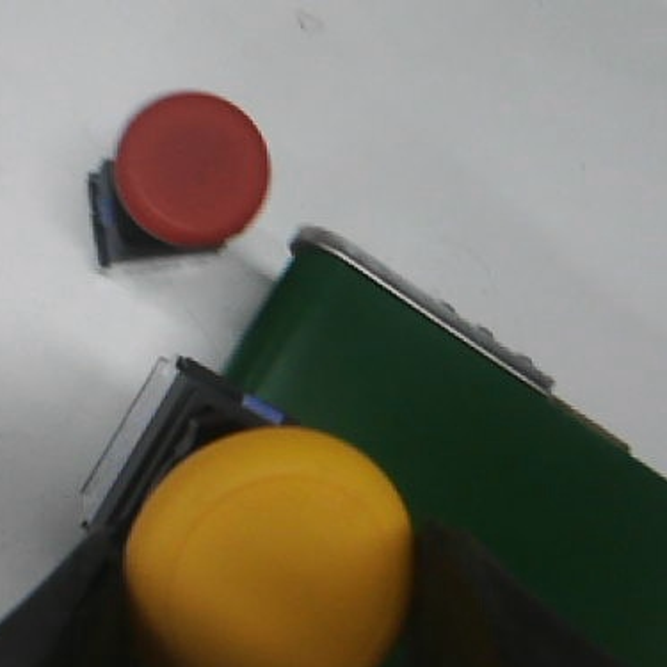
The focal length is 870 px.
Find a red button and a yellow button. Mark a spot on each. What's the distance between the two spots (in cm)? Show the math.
Red button: pixel (191, 164), depth ≈ 21.1 cm
Yellow button: pixel (269, 546), depth ≈ 11.6 cm
Offset in the image plane ≈ 7.7 cm
Depth offset = 21.1 - 11.6 = 9.5 cm
Distance = √(offset in the image plane² + depth offset²) = √(7.7² + 9.5²) = 12.2 cm
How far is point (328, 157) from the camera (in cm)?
29.9
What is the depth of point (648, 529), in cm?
24.9
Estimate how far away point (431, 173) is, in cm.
30.9
